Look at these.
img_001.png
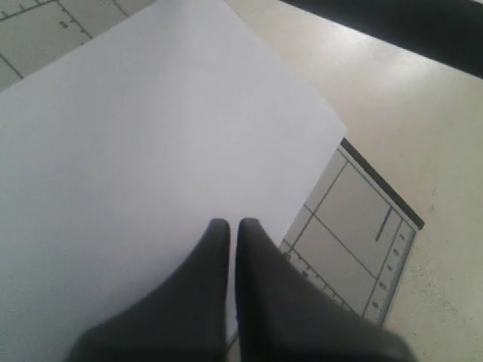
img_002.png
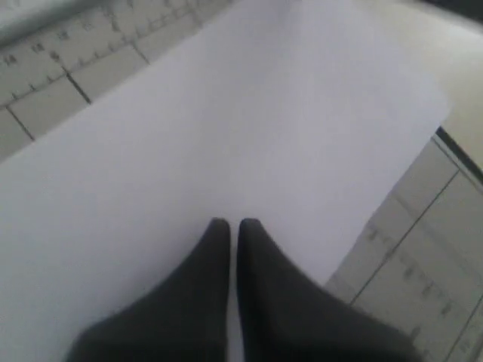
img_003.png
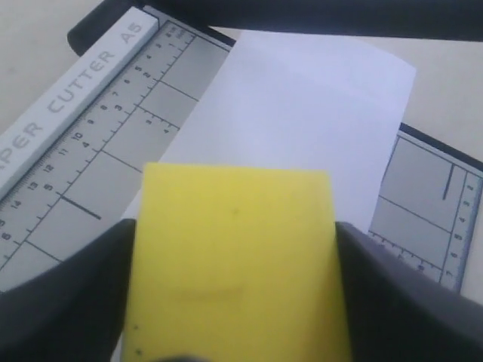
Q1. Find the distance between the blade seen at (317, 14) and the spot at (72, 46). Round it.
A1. 6 inches

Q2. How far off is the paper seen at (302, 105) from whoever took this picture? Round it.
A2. 9 inches

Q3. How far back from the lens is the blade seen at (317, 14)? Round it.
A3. 7 inches

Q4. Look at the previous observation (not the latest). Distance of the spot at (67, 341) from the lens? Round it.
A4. 4 inches

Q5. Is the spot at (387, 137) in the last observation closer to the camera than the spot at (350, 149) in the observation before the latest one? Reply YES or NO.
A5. NO

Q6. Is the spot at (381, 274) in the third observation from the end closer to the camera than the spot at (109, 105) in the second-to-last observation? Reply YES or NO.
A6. NO

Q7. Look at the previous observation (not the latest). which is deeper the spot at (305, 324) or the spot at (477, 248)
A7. the spot at (477, 248)

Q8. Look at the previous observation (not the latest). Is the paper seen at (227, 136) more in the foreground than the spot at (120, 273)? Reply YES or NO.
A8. NO

